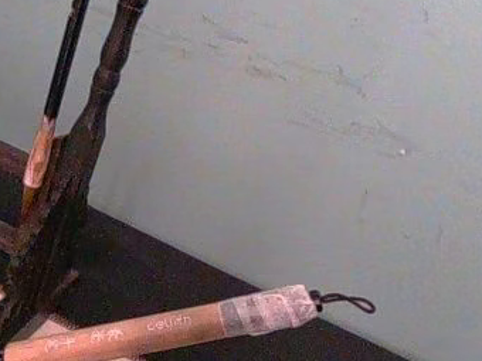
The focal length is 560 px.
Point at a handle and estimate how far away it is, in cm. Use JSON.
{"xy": [285, 307], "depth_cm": 19.5}
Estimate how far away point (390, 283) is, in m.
0.449
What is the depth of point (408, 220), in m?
0.428
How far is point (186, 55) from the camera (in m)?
0.431
